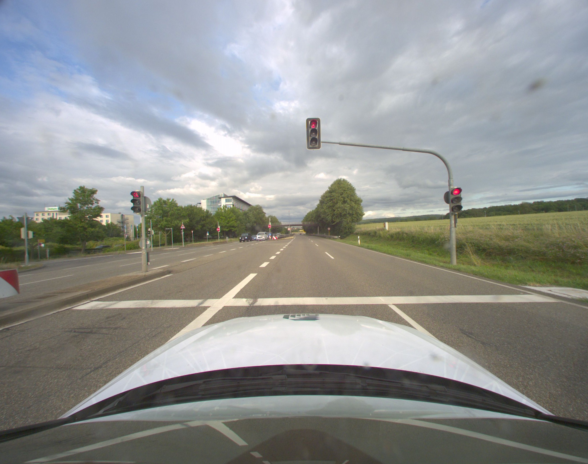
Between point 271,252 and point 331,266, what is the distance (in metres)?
8.48

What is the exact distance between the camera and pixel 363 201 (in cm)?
4973

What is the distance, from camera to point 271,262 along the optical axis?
11442 millimetres

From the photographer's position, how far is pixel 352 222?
153ft

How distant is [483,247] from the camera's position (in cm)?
1204

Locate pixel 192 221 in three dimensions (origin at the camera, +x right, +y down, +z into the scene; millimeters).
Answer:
(-26528, -2159, 55074)

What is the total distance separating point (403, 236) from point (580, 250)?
1429cm

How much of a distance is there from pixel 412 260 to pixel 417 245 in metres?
8.73

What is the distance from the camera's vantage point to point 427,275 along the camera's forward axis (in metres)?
7.40

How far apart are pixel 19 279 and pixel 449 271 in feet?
38.4

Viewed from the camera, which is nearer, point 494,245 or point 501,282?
point 501,282

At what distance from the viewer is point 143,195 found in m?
8.43

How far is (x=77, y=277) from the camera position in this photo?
30.2 ft

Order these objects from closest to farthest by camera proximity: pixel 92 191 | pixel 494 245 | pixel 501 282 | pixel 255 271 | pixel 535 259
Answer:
1. pixel 501 282
2. pixel 255 271
3. pixel 535 259
4. pixel 494 245
5. pixel 92 191

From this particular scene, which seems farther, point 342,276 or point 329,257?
point 329,257

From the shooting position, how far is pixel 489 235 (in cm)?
1251

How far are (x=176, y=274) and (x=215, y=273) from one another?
162 centimetres

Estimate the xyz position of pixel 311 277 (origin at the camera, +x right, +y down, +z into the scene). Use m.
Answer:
(0.44, 1.55, 7.35)

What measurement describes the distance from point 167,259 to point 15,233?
51.2m

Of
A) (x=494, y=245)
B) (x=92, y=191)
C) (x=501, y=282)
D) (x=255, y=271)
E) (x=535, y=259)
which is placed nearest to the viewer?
(x=501, y=282)

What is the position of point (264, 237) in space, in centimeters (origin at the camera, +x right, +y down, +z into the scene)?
(-726, 145, 4755)

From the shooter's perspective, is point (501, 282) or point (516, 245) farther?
point (516, 245)

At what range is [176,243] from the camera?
2011 inches
